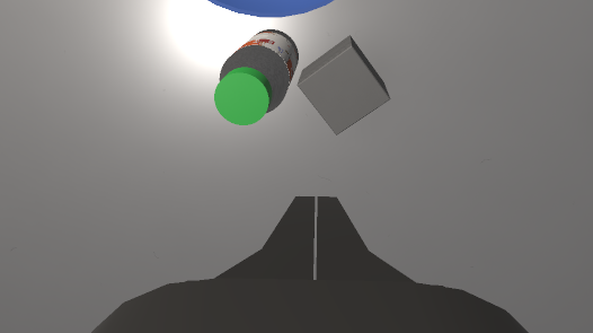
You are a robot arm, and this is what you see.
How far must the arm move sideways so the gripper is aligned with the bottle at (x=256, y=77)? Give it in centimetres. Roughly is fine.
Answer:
3 cm to the left.
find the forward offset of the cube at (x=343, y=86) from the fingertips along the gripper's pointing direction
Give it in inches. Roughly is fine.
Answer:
About 7 in.
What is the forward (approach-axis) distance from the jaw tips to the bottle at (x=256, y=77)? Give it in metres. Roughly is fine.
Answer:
About 0.11 m.
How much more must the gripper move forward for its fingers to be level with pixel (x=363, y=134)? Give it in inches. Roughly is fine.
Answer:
About 9 in.
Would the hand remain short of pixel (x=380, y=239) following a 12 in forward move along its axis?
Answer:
No.
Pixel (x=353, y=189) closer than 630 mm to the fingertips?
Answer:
Yes.
